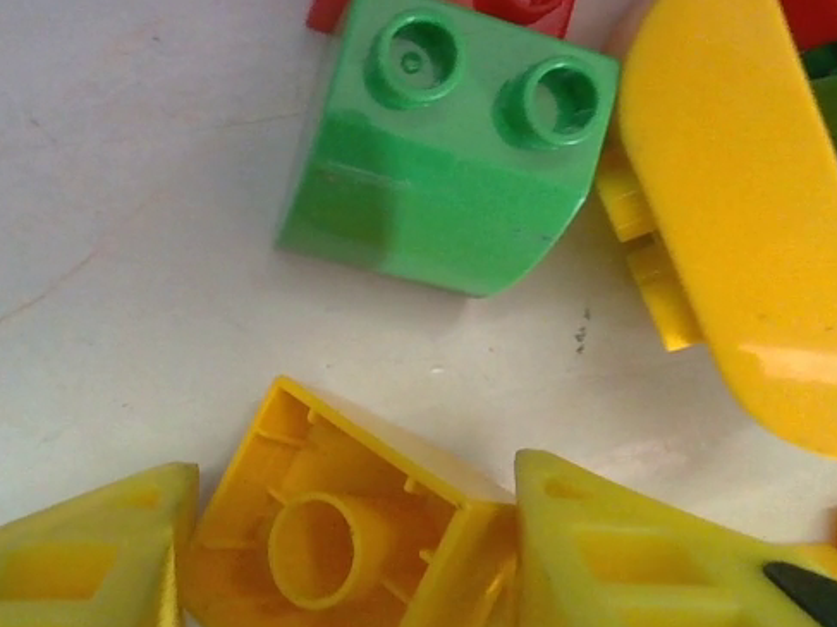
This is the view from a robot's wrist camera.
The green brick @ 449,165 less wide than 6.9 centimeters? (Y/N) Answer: Y.
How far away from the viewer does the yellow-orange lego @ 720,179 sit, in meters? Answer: Roughly 0.074 meters.
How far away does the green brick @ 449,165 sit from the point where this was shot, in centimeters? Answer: Roughly 7.2 centimeters.
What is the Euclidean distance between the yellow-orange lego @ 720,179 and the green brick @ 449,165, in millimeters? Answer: Roughly 30 millimeters.
